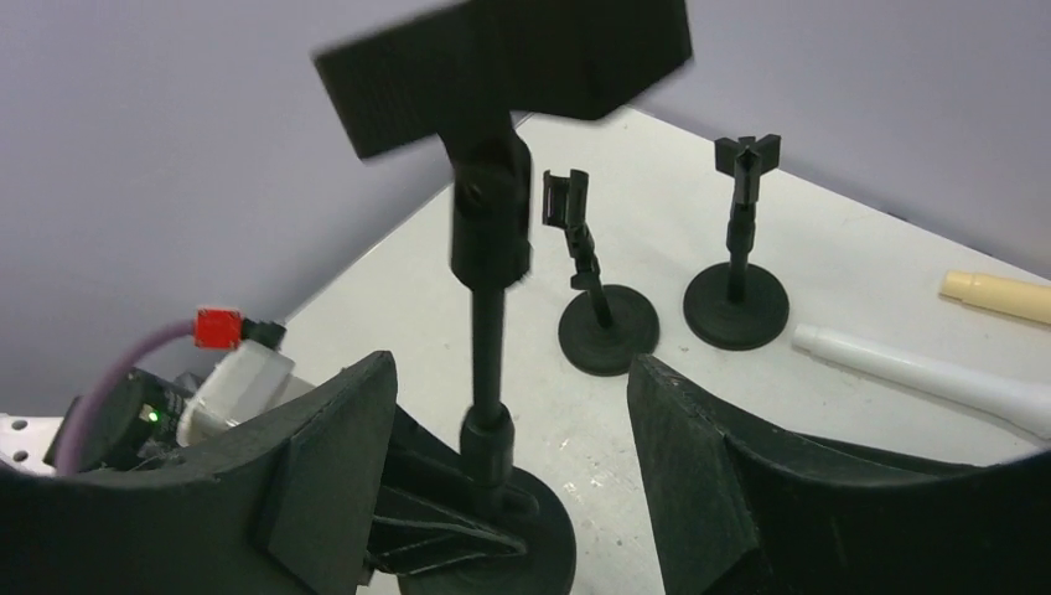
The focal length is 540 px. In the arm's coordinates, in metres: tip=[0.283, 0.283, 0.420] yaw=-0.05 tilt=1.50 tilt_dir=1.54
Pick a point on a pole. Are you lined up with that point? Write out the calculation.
Pole: at (488, 325)
Where the gripper would land if it went straight down: (640, 584)
Error right in the picture ≈ -0.013 m
Error up in the picture ≈ 0.026 m
Picture right, in the arm's axes = (cos(yaw), sin(yaw)) = (cos(-0.05), sin(-0.05)) = (0.999, -0.050)
Picture up, in the arm's axes = (-sin(yaw), cos(yaw)) = (0.050, 0.999)
Move = error right × picture right + error up × picture up = -0.013 × (0.999, -0.050) + 0.026 × (0.050, 0.999) = (-0.012, 0.027) m
Target = tip + move = (0.283, 0.283) + (-0.012, 0.027) = (0.271, 0.310) m
Distance to move = √((-0.012)² + 0.027²) = 0.030 m
Lined up (within 0.02 m)? 0.030 ≥ 0.02, so no
